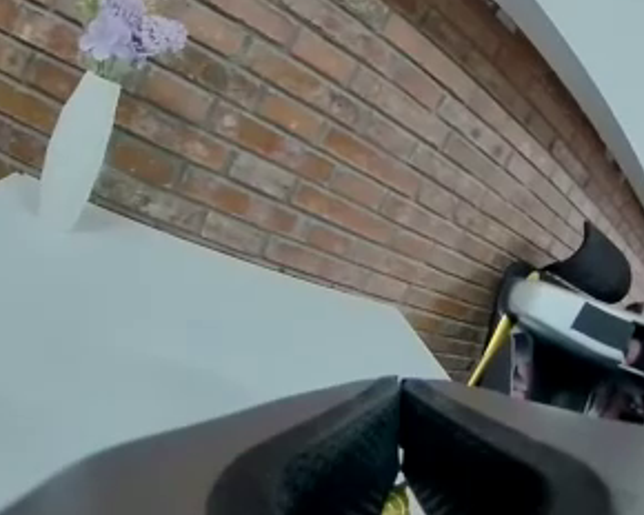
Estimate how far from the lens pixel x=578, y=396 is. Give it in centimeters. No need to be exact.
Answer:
Around 18 centimeters.
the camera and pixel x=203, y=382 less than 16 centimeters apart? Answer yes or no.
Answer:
No
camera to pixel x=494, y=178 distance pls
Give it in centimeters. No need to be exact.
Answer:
73 centimeters.
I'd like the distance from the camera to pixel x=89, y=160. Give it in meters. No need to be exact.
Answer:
0.42 meters, roughly.
